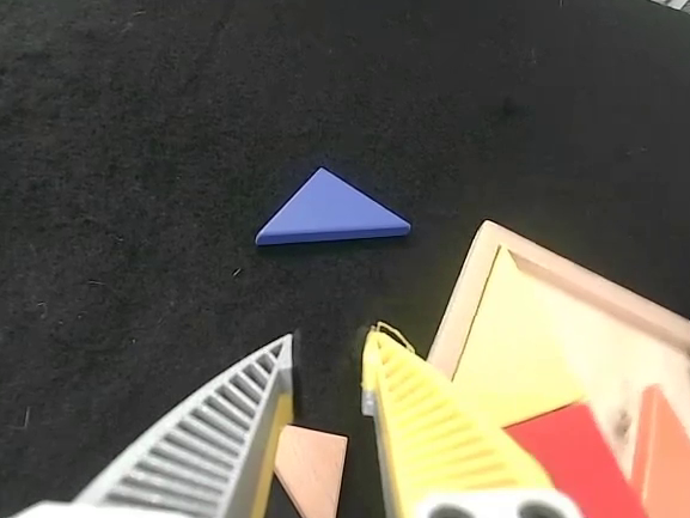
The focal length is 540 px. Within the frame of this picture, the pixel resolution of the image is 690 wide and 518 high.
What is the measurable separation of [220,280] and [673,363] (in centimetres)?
19.3

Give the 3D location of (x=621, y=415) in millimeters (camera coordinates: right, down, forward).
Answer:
(108, 61, 212)

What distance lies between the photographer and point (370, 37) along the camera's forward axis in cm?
31.8

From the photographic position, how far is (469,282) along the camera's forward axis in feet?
0.76

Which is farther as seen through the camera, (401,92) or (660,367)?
(401,92)

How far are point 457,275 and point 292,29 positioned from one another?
17.7 centimetres

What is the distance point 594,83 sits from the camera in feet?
1.06

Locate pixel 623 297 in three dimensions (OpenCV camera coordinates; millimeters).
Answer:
(124, 17, 241)

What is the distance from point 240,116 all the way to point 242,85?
0.076 ft

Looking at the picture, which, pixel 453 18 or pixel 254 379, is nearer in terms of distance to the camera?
pixel 254 379

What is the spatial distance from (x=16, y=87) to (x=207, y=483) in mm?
253

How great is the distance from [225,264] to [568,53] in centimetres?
25.4

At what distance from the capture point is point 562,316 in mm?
233

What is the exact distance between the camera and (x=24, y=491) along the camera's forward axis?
6.72 inches

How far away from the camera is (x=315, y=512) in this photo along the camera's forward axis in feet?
0.58

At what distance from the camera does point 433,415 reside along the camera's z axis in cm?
10.2

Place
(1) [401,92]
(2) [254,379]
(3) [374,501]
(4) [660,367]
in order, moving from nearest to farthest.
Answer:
(2) [254,379], (3) [374,501], (4) [660,367], (1) [401,92]

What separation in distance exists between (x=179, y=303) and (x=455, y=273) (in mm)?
117

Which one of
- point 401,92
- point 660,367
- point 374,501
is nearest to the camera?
point 374,501

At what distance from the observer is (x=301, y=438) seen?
19.0cm

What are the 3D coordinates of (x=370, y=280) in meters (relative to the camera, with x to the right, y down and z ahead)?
(0.011, 0.009, 0.229)

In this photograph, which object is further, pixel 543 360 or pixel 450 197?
pixel 450 197

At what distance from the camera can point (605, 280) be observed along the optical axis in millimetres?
245
